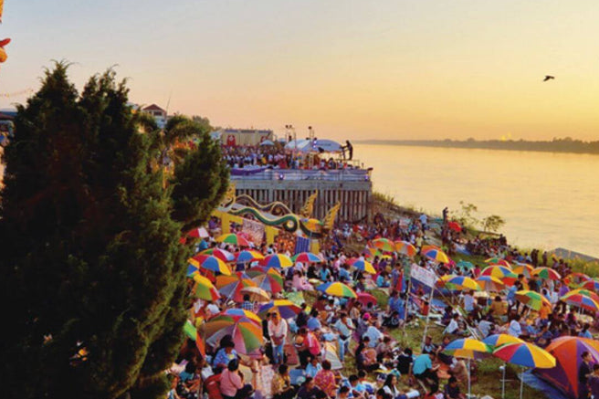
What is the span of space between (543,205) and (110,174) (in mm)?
82476

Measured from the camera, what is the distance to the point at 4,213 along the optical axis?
4438 millimetres

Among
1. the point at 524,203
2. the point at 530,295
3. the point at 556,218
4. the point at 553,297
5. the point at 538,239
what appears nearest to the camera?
the point at 530,295

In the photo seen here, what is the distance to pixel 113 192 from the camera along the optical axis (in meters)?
4.66

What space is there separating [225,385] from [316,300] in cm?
695

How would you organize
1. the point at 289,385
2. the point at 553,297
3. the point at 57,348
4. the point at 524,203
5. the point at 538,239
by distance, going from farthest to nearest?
the point at 524,203, the point at 538,239, the point at 553,297, the point at 289,385, the point at 57,348

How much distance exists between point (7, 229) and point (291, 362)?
7405mm

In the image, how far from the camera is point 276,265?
47.1ft

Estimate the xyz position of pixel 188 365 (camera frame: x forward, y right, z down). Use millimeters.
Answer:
(7979, -1964, 2907)

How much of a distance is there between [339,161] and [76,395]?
106ft

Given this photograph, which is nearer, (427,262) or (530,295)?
(530,295)

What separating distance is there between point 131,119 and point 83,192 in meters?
1.00

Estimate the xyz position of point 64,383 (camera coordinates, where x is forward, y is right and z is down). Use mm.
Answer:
(4038, -2165, 1697)

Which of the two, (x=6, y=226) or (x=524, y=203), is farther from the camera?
(x=524, y=203)

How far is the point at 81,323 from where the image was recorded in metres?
4.14

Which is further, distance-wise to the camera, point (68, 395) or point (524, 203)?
point (524, 203)

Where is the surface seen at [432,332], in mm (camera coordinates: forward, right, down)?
(14907, 3941, 4055)

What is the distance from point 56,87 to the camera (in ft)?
15.4

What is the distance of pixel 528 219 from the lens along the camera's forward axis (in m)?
64.7

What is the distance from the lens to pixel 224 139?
51378 mm

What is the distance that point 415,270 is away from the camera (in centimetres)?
1239

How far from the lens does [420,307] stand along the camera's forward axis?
54.3 ft

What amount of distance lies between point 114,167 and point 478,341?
825 cm
